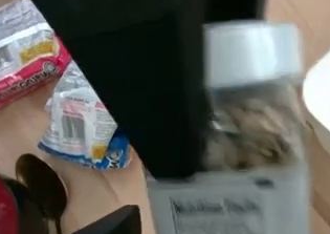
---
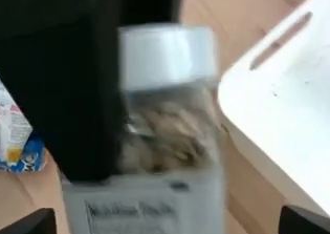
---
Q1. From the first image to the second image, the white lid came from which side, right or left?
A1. right

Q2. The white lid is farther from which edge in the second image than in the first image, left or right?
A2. right

